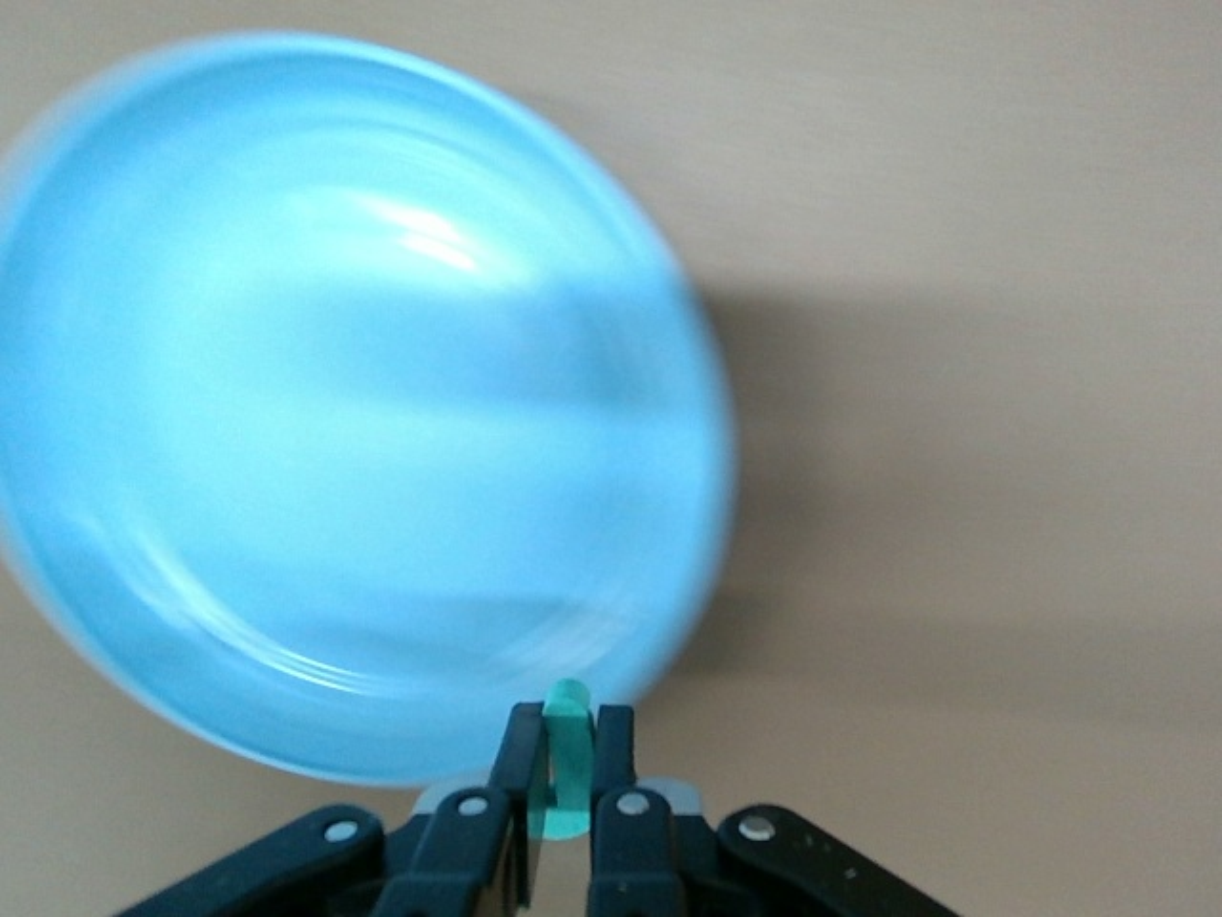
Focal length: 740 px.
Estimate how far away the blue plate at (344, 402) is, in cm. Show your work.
True size ≈ 19.8 cm
Edge pixels: (367, 44), (367, 782)
Size in the image = 782 - 44 = 738 px
Depth = focal length × true size / size in the image = 740 × 19.8 / 738 = 19.9 cm
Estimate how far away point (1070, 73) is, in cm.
17.4
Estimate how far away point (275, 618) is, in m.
0.223
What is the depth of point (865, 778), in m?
0.236
